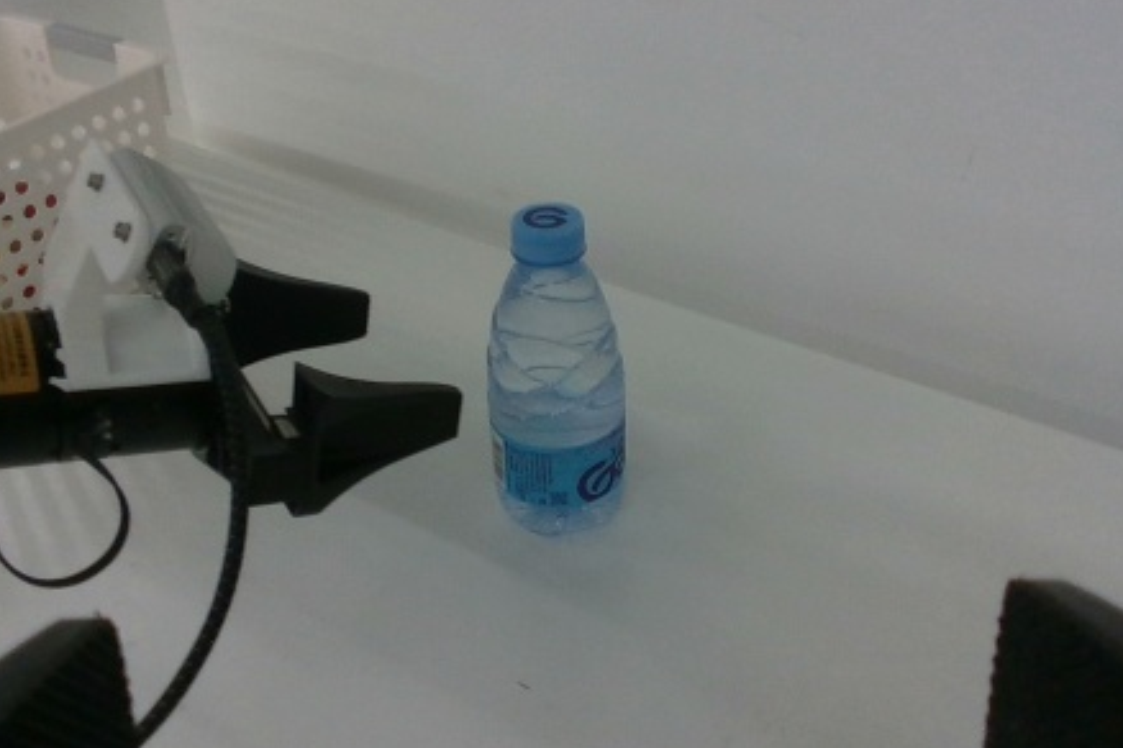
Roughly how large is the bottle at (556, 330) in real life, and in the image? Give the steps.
Real size ≈ 16.2 cm
Edges: (556, 203), (556, 531)
Size in the image = 531 - 203 = 328 px
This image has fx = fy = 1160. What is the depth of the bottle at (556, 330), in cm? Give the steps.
Distance from the camera = focal length * real size / size in the image = 1160 * 16.2 / 328 = 57.3 cm
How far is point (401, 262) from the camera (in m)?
0.804
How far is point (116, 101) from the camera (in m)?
0.734
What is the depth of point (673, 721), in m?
0.488
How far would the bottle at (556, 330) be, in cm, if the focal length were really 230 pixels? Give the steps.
Distance from the camera = focal length * real size / size in the image = 230 * 16.2 / 328 = 11.4 cm
